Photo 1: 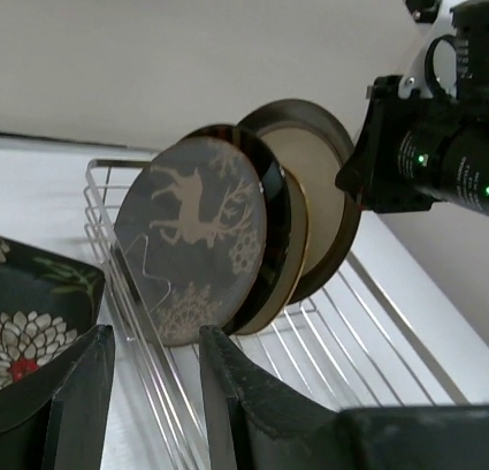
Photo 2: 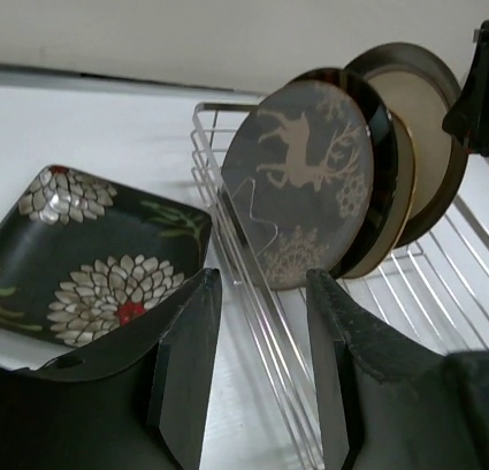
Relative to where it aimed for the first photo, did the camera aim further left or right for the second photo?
left
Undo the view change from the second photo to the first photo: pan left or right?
left
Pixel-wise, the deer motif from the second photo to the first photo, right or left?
left
